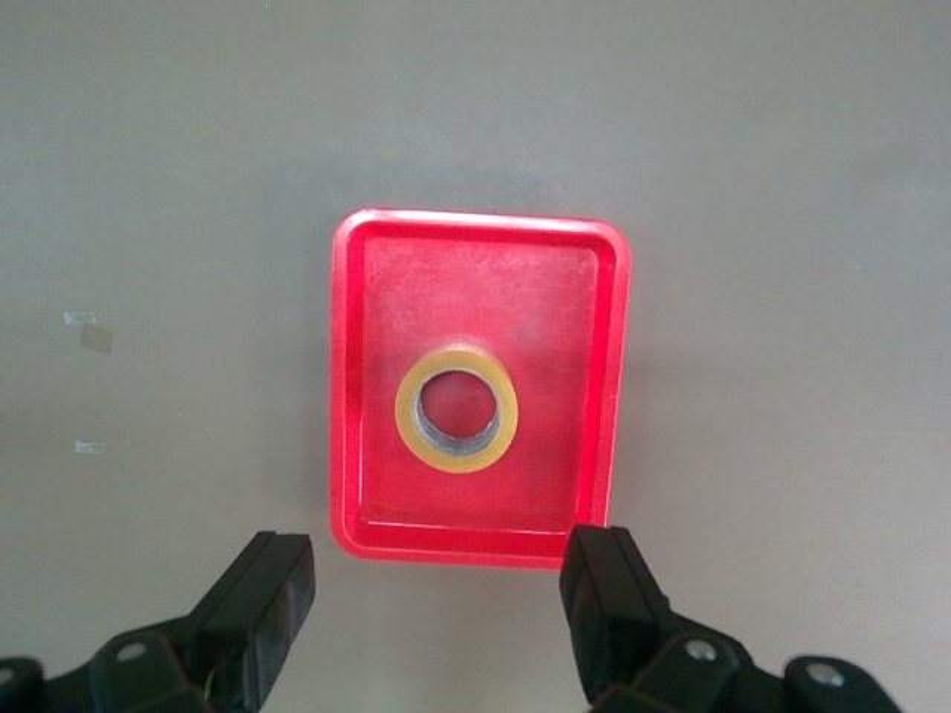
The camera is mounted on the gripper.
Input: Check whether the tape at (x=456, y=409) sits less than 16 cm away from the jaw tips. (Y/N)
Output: N.
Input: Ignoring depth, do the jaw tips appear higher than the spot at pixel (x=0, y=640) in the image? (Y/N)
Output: Y.
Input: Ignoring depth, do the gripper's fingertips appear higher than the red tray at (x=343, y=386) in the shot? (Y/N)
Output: N.
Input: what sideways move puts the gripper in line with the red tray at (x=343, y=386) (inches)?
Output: 4.4 in to the left.
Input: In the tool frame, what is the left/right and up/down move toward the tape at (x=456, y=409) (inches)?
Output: 0.3 in to the left, then 1.4 in down.
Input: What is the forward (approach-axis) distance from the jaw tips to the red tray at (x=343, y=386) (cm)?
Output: 37.0 cm.
